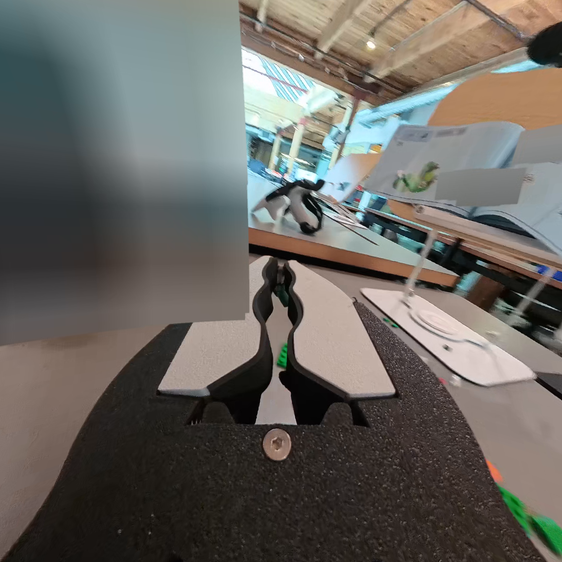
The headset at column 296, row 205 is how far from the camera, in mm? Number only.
569
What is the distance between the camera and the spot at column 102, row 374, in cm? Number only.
17.0
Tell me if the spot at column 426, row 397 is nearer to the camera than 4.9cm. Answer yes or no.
No
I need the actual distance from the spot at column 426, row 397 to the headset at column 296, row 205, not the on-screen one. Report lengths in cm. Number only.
54.9
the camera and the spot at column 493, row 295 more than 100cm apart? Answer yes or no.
Yes
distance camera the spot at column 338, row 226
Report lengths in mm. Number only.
828
